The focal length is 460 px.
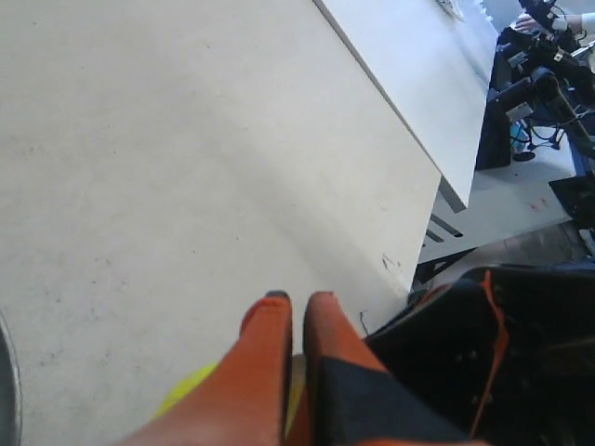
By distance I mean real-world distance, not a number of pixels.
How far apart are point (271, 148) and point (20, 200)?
24.8cm

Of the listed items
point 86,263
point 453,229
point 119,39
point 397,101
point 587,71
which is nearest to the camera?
point 86,263

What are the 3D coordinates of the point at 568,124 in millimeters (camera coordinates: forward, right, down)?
(1158, 682, -196)

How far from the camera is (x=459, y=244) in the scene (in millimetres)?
1496

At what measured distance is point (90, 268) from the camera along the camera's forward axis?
0.295 metres

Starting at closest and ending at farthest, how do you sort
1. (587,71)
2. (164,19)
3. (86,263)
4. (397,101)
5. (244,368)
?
(244,368) < (86,263) < (164,19) < (397,101) < (587,71)

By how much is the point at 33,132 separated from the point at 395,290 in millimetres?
394

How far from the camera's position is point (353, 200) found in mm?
548

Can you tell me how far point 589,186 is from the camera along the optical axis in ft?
4.315

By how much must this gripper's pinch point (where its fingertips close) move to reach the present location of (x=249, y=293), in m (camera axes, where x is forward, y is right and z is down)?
(0.257, -0.040, 0.043)

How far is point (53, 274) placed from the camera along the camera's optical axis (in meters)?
0.277

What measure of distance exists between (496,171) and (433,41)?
526 mm

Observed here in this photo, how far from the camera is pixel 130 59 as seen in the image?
393 mm

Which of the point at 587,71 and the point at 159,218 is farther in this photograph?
the point at 587,71

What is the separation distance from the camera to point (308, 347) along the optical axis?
9.6cm

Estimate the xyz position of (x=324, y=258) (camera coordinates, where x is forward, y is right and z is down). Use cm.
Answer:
(46.4, 2.9, 5.7)

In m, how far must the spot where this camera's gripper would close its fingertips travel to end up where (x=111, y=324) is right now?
0.210

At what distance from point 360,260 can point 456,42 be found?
900 mm

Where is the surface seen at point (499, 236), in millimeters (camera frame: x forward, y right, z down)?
(1438, 636, 106)

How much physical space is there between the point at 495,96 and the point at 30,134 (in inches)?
45.95

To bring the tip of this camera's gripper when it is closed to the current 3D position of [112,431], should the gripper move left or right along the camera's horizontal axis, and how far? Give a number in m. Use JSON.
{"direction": "left", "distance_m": 0.106}

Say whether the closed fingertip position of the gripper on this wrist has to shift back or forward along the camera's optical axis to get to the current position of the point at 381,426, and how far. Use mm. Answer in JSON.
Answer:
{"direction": "back", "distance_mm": 57}

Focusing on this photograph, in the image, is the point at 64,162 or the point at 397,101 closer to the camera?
the point at 64,162

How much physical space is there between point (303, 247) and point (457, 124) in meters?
0.618

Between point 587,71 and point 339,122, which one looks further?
point 587,71

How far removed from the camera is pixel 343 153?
1.896 ft

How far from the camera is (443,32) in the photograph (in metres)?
1.140
